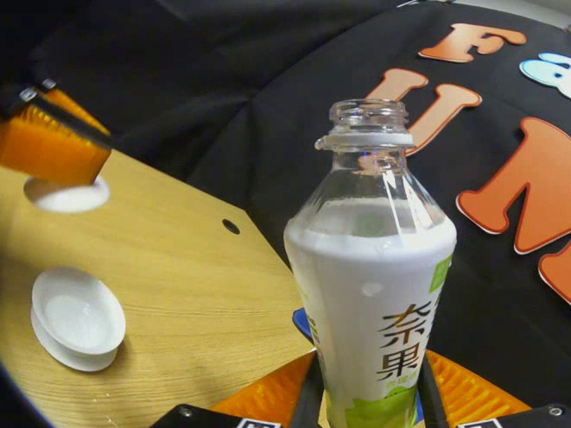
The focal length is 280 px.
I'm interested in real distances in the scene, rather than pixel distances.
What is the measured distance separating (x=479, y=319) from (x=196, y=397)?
0.44 m

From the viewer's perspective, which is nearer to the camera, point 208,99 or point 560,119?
point 560,119

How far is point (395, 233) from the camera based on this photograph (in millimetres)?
72

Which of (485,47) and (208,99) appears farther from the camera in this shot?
(208,99)

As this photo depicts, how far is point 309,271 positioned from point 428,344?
46.0 centimetres

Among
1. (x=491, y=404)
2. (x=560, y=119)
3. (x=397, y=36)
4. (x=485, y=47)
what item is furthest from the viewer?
(x=397, y=36)

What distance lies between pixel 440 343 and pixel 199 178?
33.43 inches

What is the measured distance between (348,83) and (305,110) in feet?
0.53

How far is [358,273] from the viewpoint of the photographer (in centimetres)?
7.2

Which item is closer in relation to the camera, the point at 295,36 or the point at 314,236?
the point at 314,236

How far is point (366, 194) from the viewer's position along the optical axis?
3.20 inches

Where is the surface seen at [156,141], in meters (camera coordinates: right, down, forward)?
(-0.468, -0.283, 0.862)

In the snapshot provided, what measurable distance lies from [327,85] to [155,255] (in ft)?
2.31

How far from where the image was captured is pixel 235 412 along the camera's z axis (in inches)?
3.17

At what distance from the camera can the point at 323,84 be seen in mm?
771

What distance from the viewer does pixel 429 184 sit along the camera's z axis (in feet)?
1.59

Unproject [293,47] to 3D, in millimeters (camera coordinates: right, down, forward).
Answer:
(-27, -657, 809)

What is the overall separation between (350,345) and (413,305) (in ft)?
0.09

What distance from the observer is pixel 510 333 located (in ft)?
0.97

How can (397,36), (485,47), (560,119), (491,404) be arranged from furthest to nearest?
(397,36)
(485,47)
(560,119)
(491,404)

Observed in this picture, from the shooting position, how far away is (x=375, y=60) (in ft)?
2.38

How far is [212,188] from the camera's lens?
878 mm

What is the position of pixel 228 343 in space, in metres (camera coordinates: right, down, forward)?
(-0.081, 0.174, 0.303)
